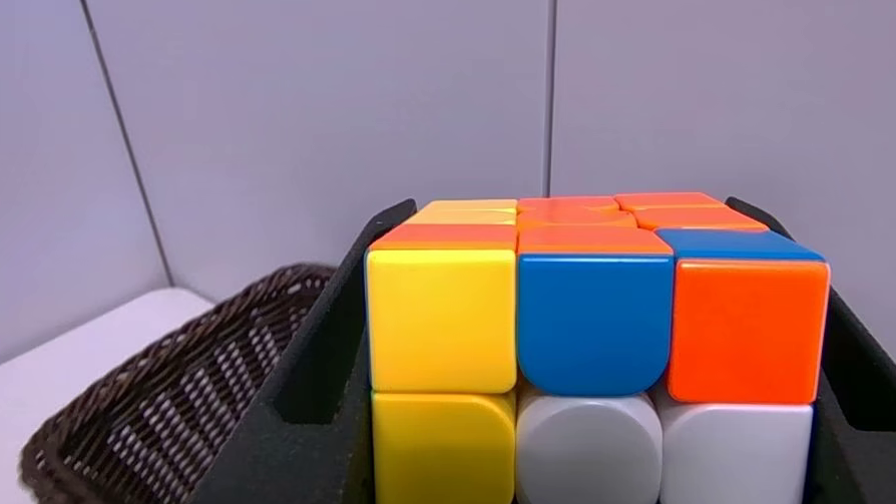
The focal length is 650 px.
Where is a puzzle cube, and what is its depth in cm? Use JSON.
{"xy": [751, 290], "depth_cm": 8.1}
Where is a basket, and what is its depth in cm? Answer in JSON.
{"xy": [118, 455], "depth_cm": 32.7}
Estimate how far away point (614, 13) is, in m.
0.26
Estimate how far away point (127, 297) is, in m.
0.55
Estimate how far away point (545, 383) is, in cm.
8.5
